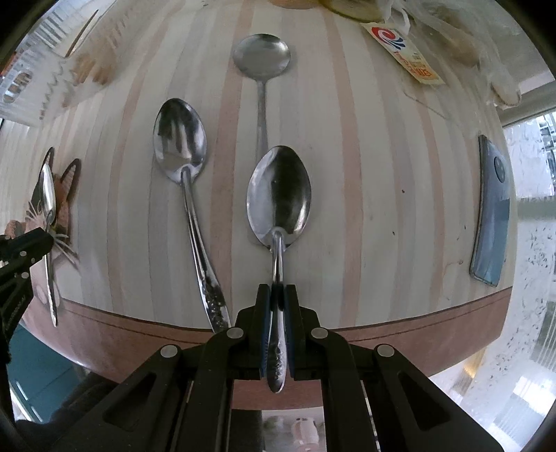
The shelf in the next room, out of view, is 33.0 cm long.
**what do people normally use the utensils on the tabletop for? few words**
eating or stirring food

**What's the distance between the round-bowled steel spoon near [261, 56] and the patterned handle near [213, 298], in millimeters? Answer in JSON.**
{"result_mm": 183}

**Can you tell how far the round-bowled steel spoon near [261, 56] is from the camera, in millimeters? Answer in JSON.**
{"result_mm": 122}

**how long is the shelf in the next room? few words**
33.0 cm

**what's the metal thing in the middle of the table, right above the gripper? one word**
Spoon

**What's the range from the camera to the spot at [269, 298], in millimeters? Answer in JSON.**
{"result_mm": 109}

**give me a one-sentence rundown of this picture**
A black gripper reaches over a striped wooden-looking tabletop with several metal utensils laid out on it, a white basket at the top left and a blue-grey rectangular item near the right edge.

